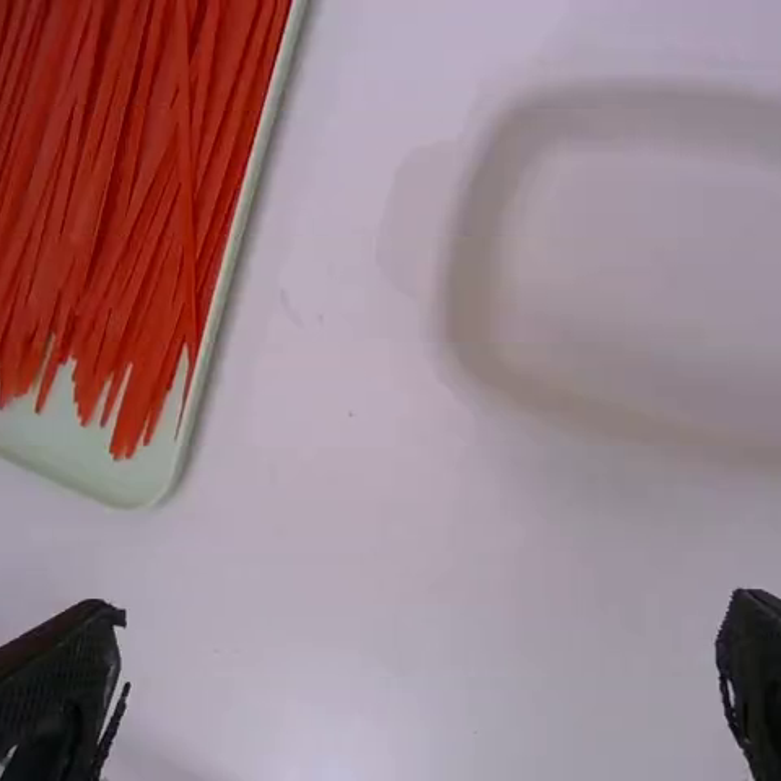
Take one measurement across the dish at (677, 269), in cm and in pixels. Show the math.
True size ≈ 14.5 cm
Edges: (677, 442), (718, 93)
Size in pixels = √((718 - 677)² + (442 - 93)²) = 351 px
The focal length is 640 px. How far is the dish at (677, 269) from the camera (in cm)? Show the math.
Depth = focal length × true size / size in pixels = 640 × 14.5 / 351 = 26.4 cm
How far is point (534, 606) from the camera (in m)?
0.288
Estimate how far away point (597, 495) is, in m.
0.279
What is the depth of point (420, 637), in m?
0.303
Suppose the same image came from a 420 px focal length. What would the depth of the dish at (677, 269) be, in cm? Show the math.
Depth = focal length × true size / size in pixels = 420 × 14.5 / 351 = 17.4 cm
